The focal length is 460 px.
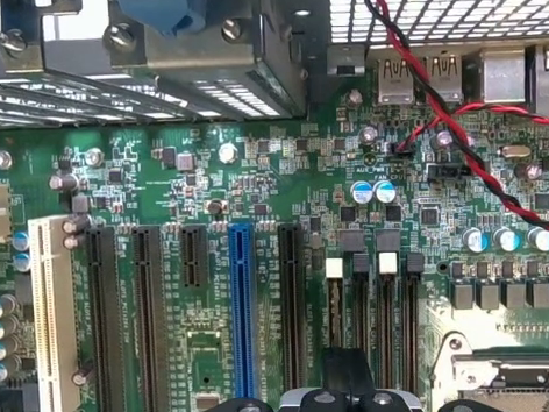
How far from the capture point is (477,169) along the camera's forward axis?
8.0 centimetres

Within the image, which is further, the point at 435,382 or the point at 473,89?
the point at 435,382

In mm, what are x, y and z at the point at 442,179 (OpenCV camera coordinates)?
(68, -11, 180)

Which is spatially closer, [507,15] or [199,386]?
[507,15]

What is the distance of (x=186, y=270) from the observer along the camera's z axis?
0.629 feet

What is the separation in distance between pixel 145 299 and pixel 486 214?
0.147m

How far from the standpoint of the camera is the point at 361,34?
138mm

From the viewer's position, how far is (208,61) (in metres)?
0.082

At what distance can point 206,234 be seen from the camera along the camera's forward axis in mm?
200

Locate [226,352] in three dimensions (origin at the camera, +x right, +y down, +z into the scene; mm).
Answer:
(-21, 64, 205)

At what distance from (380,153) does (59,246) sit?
0.139 meters

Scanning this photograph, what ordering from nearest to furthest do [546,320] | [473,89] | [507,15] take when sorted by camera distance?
1. [507,15]
2. [473,89]
3. [546,320]

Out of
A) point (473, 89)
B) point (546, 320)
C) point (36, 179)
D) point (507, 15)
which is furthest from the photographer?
point (36, 179)

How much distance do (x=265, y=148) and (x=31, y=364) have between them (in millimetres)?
145

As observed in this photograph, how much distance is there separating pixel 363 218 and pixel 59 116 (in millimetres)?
124

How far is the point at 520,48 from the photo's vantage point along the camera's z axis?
148 millimetres

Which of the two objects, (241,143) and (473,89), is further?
(241,143)

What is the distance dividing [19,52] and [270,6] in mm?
48

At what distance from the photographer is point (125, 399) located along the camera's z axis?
0.694 feet

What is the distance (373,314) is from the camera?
19.4cm

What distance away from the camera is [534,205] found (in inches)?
7.09

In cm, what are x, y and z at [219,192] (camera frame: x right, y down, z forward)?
(-2.3, -0.6, 19.8)

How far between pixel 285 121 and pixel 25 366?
161mm
